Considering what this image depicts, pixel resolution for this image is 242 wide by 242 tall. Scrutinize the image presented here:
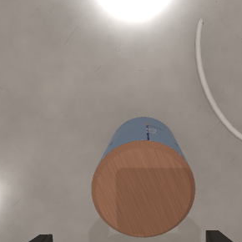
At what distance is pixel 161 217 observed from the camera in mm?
171

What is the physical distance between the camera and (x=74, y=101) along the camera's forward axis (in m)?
0.275

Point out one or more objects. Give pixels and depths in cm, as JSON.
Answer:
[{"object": "can", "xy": [143, 180], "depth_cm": 16.7}]

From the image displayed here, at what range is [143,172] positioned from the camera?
166mm

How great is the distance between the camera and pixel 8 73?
27.6 centimetres

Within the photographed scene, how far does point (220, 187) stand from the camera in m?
0.276

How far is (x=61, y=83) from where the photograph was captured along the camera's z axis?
0.273 meters

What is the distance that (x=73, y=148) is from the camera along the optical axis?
0.933 ft

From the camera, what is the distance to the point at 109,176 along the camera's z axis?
0.554 ft
